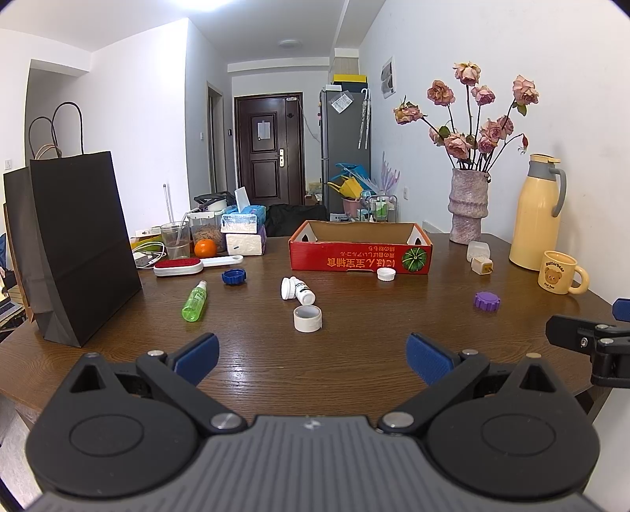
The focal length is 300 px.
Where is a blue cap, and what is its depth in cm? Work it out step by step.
Pixel: (235, 276)
Endpoints: (221, 277), (246, 277)
Span in pixels = 246 - 221 = 25 px
Actual span ≈ 5.5 cm
Depth = focal length × actual span / span in pixels = 300 × 5.5 / 25 = 66.0 cm
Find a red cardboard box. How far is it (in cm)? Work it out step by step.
Pixel: (320, 246)
Endpoints: (289, 244), (431, 249)
Span in pixels = √((431 - 289)² + (249 - 244)²) = 142 px
Actual span ≈ 32.8 cm
Depth = focal length × actual span / span in pixels = 300 × 32.8 / 142 = 69.3 cm
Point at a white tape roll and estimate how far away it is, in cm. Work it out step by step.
Pixel: (307, 317)
Endpoints: (294, 319), (321, 318)
Span in pixels = √((321 - 294)² + (319 - 318)²) = 27 px
Actual span ≈ 4.4 cm
Depth = focal length × actual span / span in pixels = 300 × 4.4 / 27 = 48.9 cm
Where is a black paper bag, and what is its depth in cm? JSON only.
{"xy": [73, 256], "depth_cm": 38.8}
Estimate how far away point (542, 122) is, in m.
0.68
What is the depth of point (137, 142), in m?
2.59
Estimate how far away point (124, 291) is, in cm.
54.5
